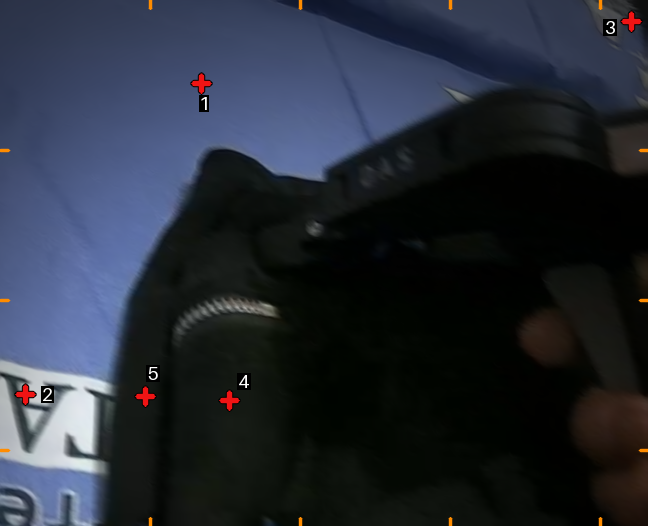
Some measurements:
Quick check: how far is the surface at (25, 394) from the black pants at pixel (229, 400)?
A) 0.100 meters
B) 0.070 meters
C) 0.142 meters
B
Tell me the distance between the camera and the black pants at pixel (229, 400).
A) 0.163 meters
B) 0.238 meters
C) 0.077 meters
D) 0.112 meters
A
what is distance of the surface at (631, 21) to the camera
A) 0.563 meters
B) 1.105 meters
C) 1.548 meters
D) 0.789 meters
D
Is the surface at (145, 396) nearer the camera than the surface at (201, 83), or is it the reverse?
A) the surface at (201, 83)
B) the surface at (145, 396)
B
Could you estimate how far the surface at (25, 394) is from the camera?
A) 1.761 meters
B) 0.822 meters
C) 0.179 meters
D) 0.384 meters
C
